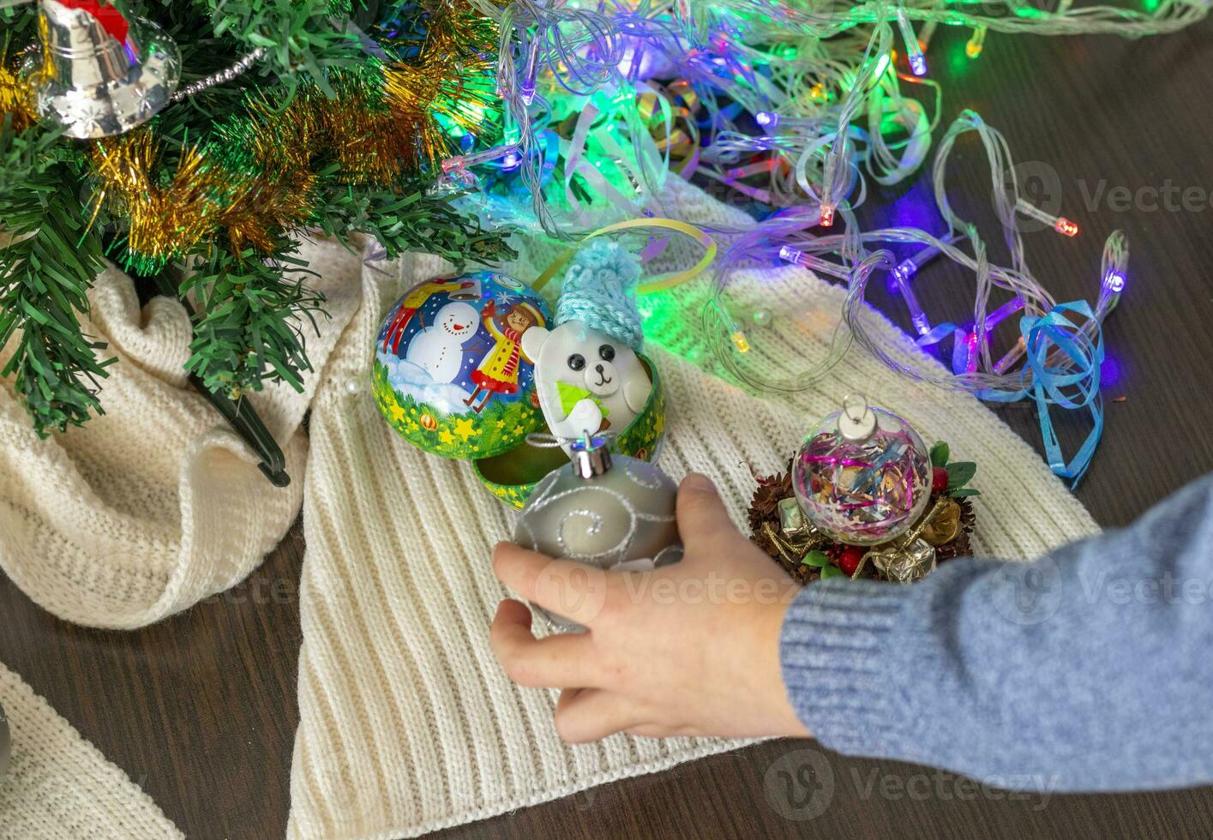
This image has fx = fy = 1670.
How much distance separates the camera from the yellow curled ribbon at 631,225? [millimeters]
The camera is 736 mm from the yellow curled ribbon at 631,225.

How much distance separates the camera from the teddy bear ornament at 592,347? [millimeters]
The camera is 664 mm from the teddy bear ornament at 592,347.

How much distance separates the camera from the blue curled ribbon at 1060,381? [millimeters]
The camera is 705 mm from the blue curled ribbon at 1060,381.

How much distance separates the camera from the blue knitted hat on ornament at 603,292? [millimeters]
The camera is 681 mm from the blue knitted hat on ornament at 603,292.

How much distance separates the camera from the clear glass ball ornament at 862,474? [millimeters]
The camera is 625 mm from the clear glass ball ornament at 862,474.

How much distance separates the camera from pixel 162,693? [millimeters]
The camera is 689 mm from pixel 162,693.

